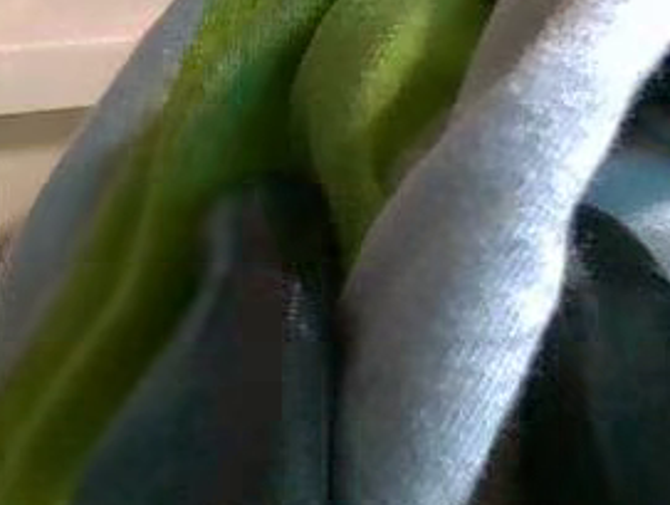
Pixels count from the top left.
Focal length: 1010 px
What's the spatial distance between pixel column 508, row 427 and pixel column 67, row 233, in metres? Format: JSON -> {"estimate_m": 0.070}
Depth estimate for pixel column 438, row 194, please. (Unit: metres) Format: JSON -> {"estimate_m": 0.069}
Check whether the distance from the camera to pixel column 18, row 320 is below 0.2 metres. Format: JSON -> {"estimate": true}
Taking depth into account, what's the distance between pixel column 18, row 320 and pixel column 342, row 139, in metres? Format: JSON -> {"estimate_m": 0.056}
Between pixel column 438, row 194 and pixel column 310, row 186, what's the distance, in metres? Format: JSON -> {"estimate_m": 0.023}
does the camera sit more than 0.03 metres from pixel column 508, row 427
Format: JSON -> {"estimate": true}
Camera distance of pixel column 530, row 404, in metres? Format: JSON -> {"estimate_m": 0.070}
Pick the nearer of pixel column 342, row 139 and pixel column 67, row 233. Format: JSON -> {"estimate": "pixel column 342, row 139"}
